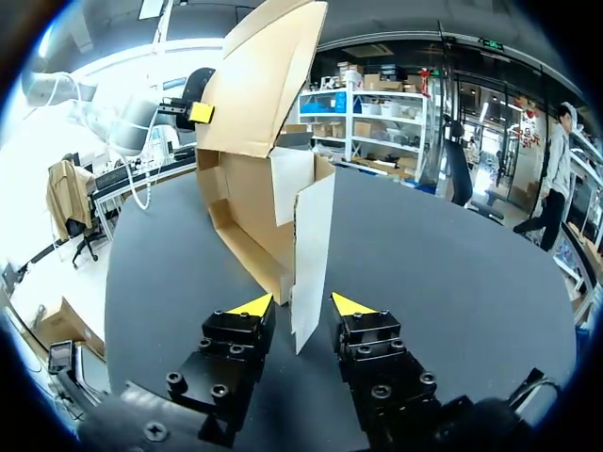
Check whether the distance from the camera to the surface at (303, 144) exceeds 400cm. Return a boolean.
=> false
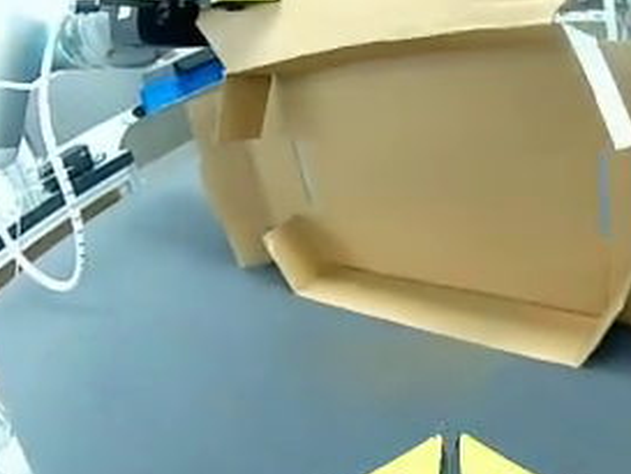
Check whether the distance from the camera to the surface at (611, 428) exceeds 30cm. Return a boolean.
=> false
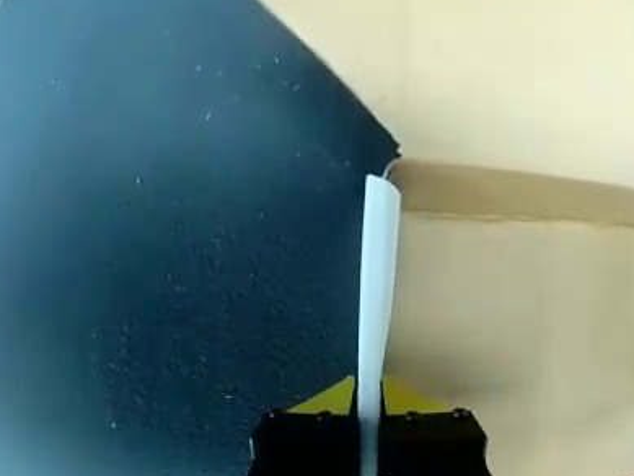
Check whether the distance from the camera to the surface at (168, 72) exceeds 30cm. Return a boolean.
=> false
